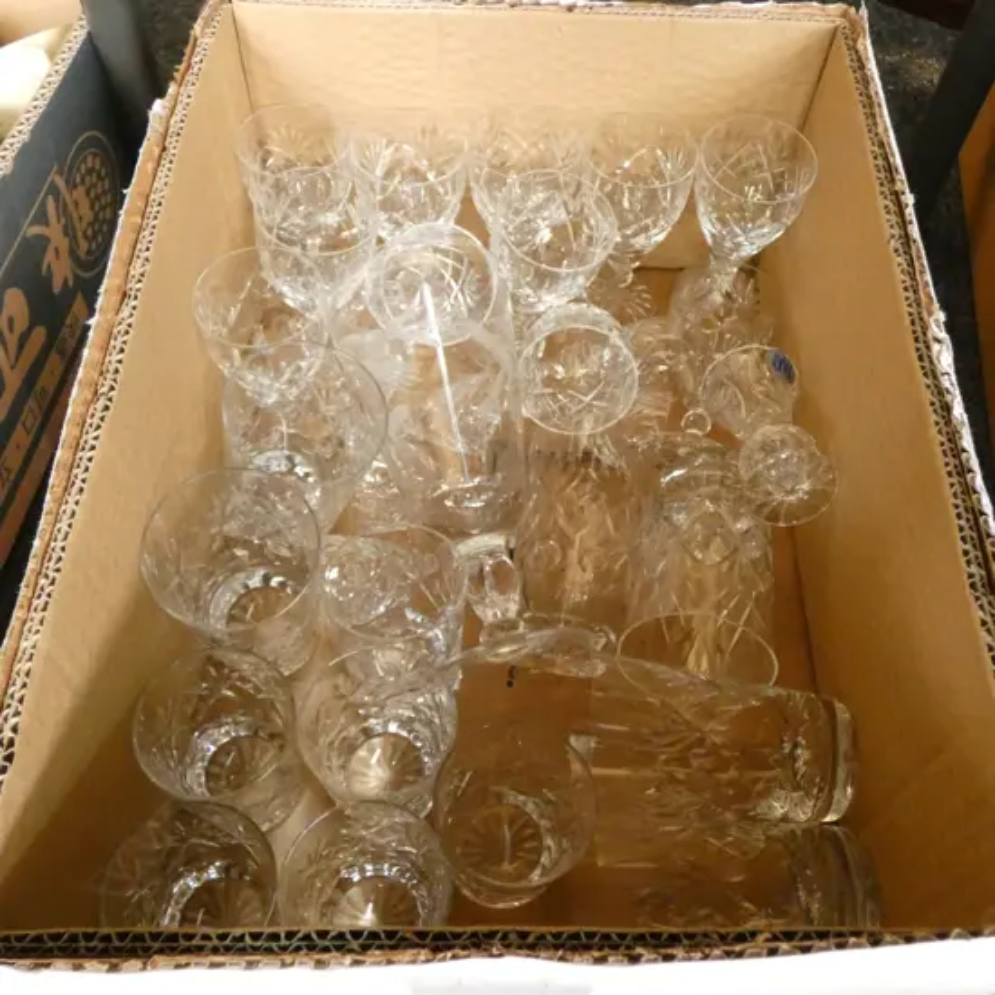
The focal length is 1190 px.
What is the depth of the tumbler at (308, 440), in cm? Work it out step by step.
Edge pixels: (320, 344), (320, 527)
Physical size ≈ 10.1 cm
Apparent size = 527 - 344 = 183 px
Depth = focal length × physical size / apparent size = 1190 × 10.1 / 183 = 65.7 cm
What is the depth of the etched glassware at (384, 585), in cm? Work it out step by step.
Edge pixels: (320, 593), (464, 593)
Physical size ≈ 7.2 cm
Apparent size = 464 - 320 = 144 px
Depth = focal length × physical size / apparent size = 1190 × 7.2 / 144 = 59.5 cm
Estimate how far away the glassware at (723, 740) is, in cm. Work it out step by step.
Edge pixels: (591, 718), (854, 769)
Physical size ≈ 12.9 cm
Apparent size = √((854 - 591)² + (769 - 718)²) = 268 px
Depth = focal length × physical size / apparent size = 1190 × 12.9 / 268 = 57.3 cm
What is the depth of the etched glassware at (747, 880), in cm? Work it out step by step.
Edge pixels: (615, 878), (873, 876)
Physical size ≈ 13.0 cm
Apparent size = √((873 - 615)² + (878 - 876)²) = 258 px
Depth = focal length × physical size / apparent size = 1190 × 13.0 / 258 = 60.0 cm
